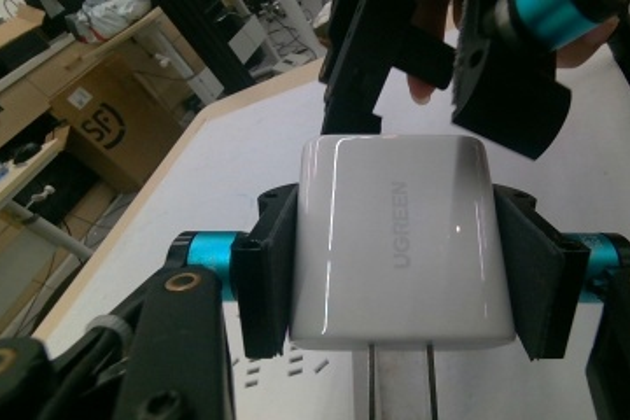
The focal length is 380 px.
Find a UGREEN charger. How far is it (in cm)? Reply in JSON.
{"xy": [401, 286], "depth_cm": 8.5}
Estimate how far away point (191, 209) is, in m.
0.41
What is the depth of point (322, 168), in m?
0.10
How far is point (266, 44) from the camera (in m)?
3.10
